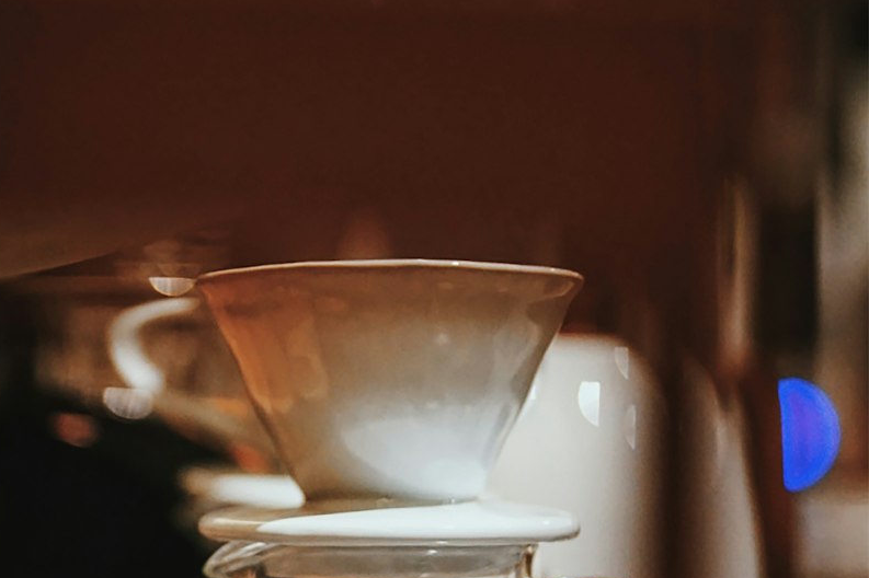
From the camera, how far is the dripper rim at pixel (390, 265)?
(A) 76.3 centimetres (B) 37.0 centimetres
-> A
Of the ceramic pour-over dripper at pixel (390, 368) and point (642, 31), which is a longer way from the camera?
(A) the ceramic pour-over dripper at pixel (390, 368) (B) point (642, 31)
-> B
Which is further off, point (814, 503) or point (136, 4)?
(A) point (814, 503) (B) point (136, 4)
-> A
Depth to point (819, 277), please.
(A) 55.9 centimetres (B) 107.6 centimetres
-> B
